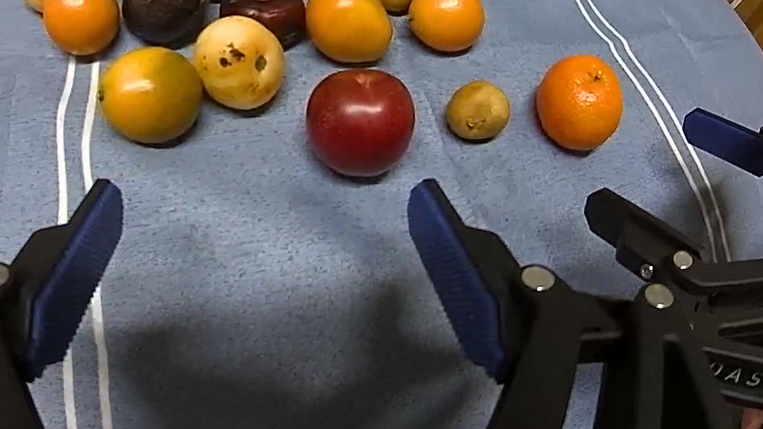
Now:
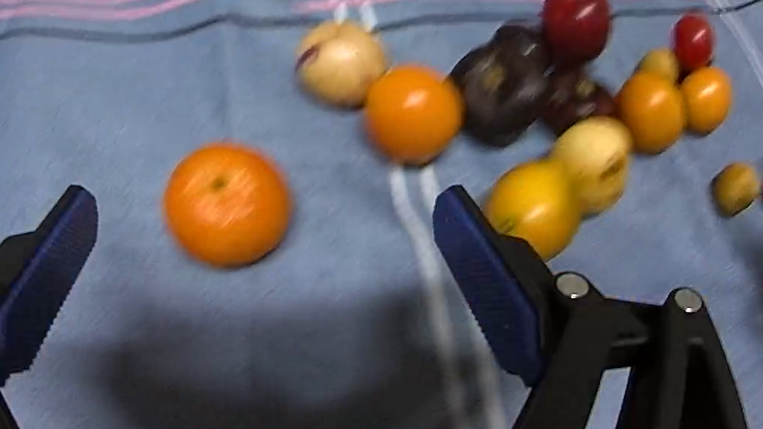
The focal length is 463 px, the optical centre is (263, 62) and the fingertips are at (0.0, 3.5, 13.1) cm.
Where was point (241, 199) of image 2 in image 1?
out of view
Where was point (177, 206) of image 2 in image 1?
out of view
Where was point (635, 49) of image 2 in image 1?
out of view
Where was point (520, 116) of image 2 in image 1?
[182, 17]
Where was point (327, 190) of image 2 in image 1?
[14, 73]
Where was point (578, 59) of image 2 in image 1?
out of view
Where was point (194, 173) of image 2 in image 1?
out of view
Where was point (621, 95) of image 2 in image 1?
[310, 1]
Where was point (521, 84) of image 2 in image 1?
out of view
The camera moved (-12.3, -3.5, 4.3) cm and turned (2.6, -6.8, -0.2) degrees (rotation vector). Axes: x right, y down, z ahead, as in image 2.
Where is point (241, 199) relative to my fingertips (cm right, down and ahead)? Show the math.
Match in image 1: out of view, so can't triangulate
Depth ≈ 14.5 cm
Right of the camera ≈ -0.7 cm
Down from the camera ≈ 4.5 cm
From the fingertips = (right, down, depth) - fingertips = (-0.7, 4.5, 14.5) - (0.0, 3.5, 13.1) = (-0.7, 1.0, 1.4) cm
Between the fingers? maybe
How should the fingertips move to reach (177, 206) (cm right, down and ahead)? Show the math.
Match in image 1: out of view, so can't triangulate
Depth ≈ 14.6 cm
Right of the camera ≈ -2.8 cm
Down from the camera ≈ 4.8 cm
From the fingertips = (right, down, depth) - fingertips = (-2.8, 4.8, 14.6) - (0.0, 3.5, 13.1) = (-2.8, 1.3, 1.5) cm
Between the fingers? maybe
